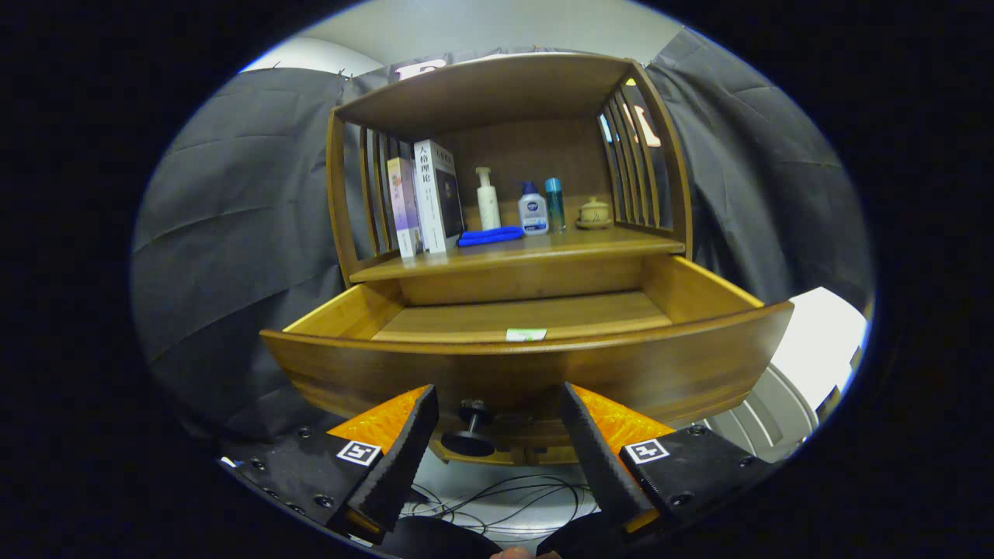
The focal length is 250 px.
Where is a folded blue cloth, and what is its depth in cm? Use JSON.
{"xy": [491, 236], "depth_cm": 49.7}
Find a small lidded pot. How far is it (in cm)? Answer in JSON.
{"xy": [594, 211], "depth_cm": 50.8}
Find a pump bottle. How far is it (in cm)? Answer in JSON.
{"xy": [487, 199], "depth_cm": 52.8}
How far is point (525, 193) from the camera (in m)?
0.516
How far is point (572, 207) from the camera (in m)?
0.609
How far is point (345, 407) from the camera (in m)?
0.187
